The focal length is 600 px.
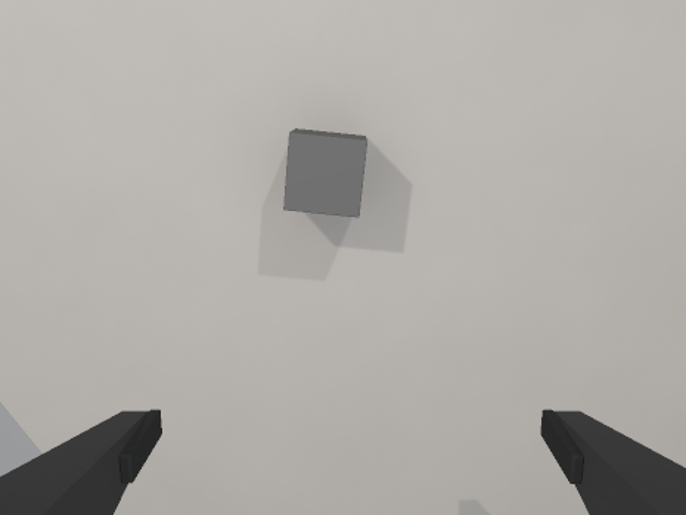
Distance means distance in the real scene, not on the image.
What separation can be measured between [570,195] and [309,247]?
0.120 metres

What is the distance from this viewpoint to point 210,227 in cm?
27.2

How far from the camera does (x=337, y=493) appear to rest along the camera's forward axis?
1.011 feet

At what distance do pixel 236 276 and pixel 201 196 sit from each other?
4.0 centimetres

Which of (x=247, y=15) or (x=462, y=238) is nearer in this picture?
(x=247, y=15)

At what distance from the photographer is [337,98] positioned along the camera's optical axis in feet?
0.842

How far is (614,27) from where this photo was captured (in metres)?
0.248

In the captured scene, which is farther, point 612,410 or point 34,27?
point 612,410

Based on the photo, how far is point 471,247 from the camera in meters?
0.273

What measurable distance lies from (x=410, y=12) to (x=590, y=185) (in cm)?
10.9

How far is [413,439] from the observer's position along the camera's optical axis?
0.300 meters

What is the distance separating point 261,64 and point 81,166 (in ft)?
0.300

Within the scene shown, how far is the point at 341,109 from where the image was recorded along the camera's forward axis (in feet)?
0.847

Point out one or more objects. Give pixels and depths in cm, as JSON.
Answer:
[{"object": "cube", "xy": [325, 173], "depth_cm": 23.5}]

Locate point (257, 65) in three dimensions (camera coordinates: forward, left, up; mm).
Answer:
(254, 36, 81)

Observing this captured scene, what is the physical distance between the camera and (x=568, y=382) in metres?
0.291

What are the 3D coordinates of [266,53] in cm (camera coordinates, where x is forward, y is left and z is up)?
(25.2, 3.2, 8.6)
